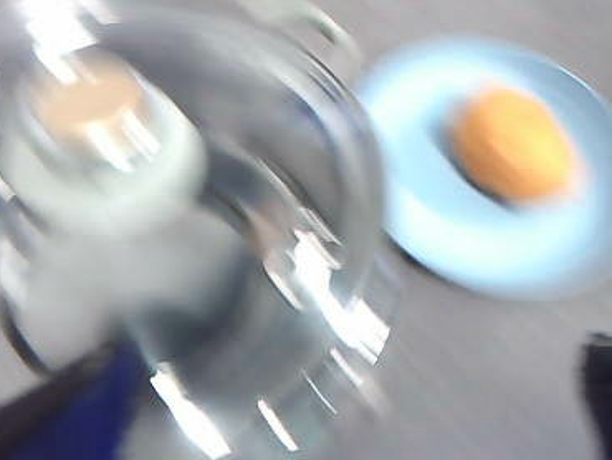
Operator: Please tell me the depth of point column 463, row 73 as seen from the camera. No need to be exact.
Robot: 0.54 m
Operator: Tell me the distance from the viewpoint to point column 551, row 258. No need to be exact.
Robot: 0.48 m
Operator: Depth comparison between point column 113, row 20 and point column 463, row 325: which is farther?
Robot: point column 463, row 325
